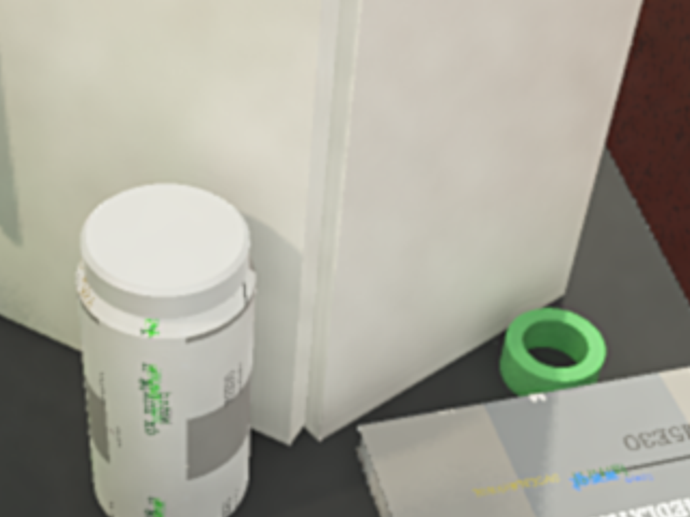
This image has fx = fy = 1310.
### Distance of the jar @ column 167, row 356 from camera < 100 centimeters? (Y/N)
Y

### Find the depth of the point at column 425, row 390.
61.3 centimeters

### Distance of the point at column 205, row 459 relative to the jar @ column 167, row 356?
6.4 centimeters

